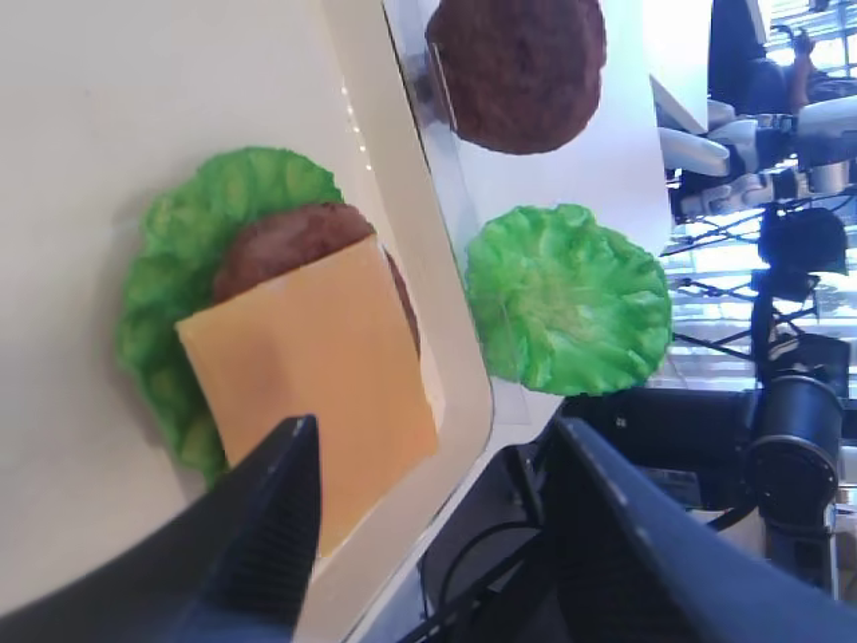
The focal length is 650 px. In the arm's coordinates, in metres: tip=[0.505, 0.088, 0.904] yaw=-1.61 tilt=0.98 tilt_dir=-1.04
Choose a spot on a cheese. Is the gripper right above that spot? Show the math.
Cheese: at (316, 342)
Spot straight below the gripper: (98, 408)
Gap right in the picture ≈ 0.046 m
Gap up in the picture ≈ 0.020 m
Picture right, in the arm's axes = (cos(yaw), sin(yaw)) = (cos(-1.61), sin(-1.61)) = (-0.039, -0.999)
Picture up, in the arm's axes = (-sin(yaw), cos(yaw)) = (0.999, -0.039)
Move = gap right · picture right + gap up · picture up = 0.046 · (-0.039, -0.999) + 0.020 · (0.999, -0.039) = (0.018, -0.047) m
New position = tip + move = (0.505, 0.088) + (0.018, -0.047) = (0.523, 0.041) m
Distance to move = √(0.018² + (-0.047)²) = 0.050 m
Lined up (within 0.02 m)? 0.050 ≥ 0.02, so no
